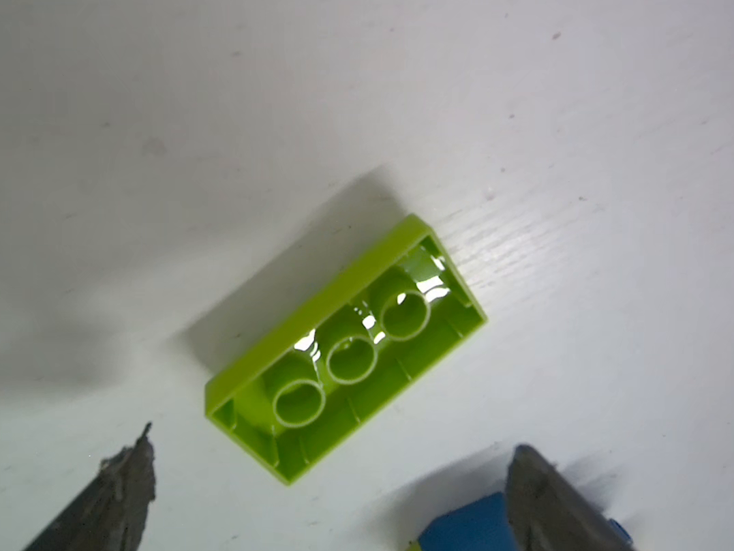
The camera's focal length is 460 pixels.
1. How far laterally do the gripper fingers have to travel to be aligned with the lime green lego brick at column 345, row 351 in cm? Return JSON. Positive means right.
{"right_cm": 0.4}
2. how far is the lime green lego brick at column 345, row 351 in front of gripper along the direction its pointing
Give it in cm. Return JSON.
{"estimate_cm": 2.6}
